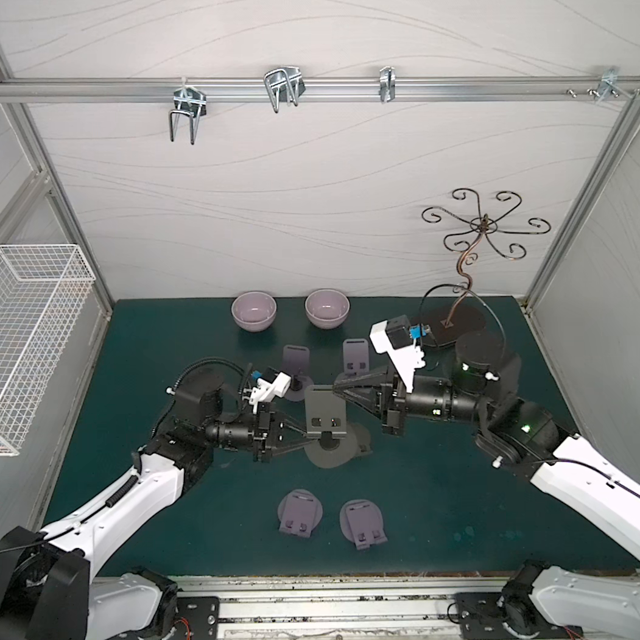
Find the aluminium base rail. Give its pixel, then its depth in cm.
(261, 615), 76.4 cm
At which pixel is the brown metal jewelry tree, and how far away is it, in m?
(452, 323), 1.166 m
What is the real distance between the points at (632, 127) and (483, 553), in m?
0.875
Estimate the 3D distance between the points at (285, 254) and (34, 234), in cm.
56.3
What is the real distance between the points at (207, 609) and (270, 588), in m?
0.114
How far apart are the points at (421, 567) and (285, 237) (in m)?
0.784
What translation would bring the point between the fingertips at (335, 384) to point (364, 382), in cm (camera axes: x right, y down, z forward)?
3.6, -0.6, -3.3
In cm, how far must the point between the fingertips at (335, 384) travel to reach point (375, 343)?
10.4
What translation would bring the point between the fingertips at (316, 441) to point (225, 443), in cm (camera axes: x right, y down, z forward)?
-14.1, -0.3, -2.7
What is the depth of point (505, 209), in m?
0.962
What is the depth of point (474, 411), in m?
0.523
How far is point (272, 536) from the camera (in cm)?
83.4
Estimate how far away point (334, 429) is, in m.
0.653
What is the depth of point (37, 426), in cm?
63.8
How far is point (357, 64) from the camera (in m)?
0.819
